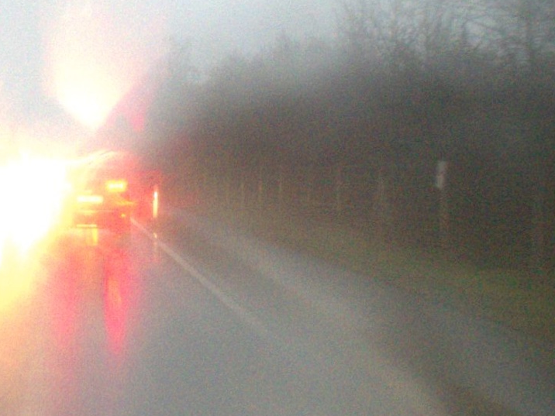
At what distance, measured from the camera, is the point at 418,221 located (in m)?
27.8

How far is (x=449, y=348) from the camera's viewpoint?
1278cm

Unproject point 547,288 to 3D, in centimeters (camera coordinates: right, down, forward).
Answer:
(401, 115, 1961)

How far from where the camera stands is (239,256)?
20.7 metres

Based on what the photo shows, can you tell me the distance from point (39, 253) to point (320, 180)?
16641 millimetres

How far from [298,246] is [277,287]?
12.9 meters

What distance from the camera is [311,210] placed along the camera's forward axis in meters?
41.1

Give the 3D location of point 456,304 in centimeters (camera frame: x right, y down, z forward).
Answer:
(240, 123, 1749)

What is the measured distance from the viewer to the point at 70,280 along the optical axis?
25191mm

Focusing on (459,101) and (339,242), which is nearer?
(459,101)

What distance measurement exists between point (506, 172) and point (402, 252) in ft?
7.68

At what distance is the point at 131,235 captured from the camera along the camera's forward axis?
25.3 m

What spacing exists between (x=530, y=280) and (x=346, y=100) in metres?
22.0

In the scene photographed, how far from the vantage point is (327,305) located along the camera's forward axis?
14.8 metres

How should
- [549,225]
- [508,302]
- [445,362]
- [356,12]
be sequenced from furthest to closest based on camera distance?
[356,12] > [549,225] > [508,302] > [445,362]

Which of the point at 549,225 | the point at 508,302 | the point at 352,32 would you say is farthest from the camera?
the point at 352,32

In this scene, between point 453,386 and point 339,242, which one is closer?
point 453,386

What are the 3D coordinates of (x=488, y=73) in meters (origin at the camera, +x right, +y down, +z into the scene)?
(3.81, -2.35, 23.45)

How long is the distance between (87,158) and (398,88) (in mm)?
6310

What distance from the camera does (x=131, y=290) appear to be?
83.0ft

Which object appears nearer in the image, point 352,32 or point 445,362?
point 445,362

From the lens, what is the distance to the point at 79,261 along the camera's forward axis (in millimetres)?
25178

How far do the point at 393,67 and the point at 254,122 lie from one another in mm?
23344
